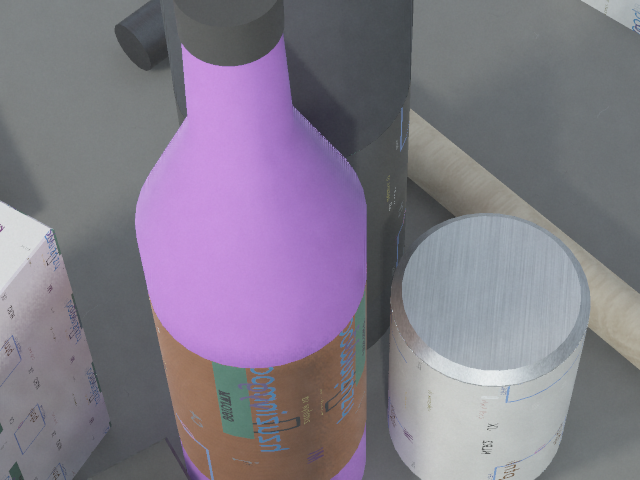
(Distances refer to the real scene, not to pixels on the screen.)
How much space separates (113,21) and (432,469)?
0.960 ft

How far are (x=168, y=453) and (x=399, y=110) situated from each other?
17.1 cm

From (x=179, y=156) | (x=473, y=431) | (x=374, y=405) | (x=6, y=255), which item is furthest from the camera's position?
(x=374, y=405)

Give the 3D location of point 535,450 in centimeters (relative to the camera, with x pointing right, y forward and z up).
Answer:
(8.5, 66.8, -8.3)

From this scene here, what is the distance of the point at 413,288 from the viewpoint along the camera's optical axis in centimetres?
62.4

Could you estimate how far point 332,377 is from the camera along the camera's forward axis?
590 millimetres

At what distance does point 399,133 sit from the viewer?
623 mm

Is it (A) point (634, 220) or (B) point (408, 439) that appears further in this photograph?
(A) point (634, 220)

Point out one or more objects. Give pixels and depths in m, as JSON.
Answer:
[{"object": "can", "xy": [484, 348], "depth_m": 0.610}]

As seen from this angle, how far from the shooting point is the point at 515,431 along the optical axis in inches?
25.28

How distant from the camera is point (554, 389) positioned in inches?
24.71

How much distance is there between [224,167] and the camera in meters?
0.502

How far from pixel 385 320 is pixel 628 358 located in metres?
0.105

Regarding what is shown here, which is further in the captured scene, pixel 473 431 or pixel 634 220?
pixel 634 220

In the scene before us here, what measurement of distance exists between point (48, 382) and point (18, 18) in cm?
26.2

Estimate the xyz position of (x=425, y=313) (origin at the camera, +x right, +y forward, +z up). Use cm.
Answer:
(3.9, 61.8, -2.7)

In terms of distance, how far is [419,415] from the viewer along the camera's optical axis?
25.63 inches

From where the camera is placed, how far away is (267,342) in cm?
54.8
